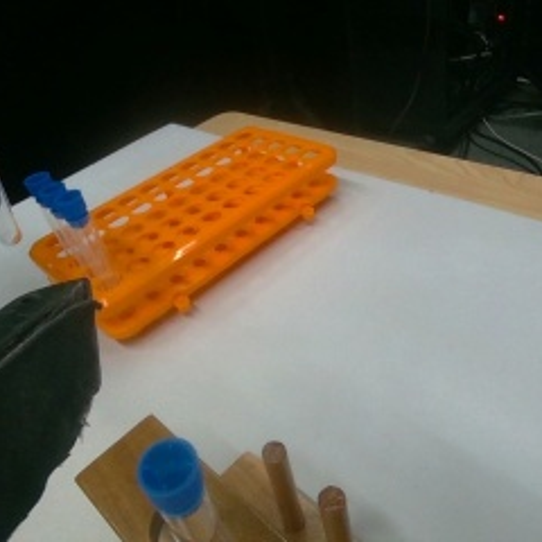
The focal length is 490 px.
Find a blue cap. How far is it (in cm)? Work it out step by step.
Position in the image: (168, 468)
Edge pixels: (144, 488), (199, 469)
Apparent span = √((199 − 144)² + (488 − 469)²) = 58 px
True span ≈ 1.5 cm
Depth = focal length × true span / apparent span = 490 × 1.5 / 58 = 12.7 cm
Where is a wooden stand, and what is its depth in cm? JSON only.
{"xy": [111, 495], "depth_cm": 16.7}
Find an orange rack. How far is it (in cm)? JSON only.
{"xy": [208, 208], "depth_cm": 38.2}
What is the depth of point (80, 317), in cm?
8.1
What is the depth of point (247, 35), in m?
1.578
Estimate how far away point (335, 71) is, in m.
1.557
